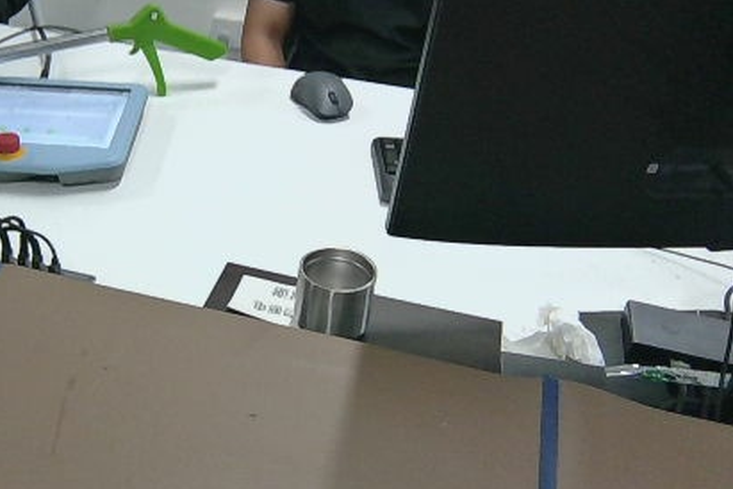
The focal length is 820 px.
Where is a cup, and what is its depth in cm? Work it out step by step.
Pixel: (334, 275)
Opposite edges: (296, 284), (371, 298)
Span in the image = √((371 - 296)² + (298 - 284)²) = 76 px
Real span ≈ 5.4 cm
Distance from the camera = focal length × real span / span in the image = 820 × 5.4 / 76 = 58.3 cm
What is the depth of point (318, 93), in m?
1.085
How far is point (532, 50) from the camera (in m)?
0.516
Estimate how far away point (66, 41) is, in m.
1.063
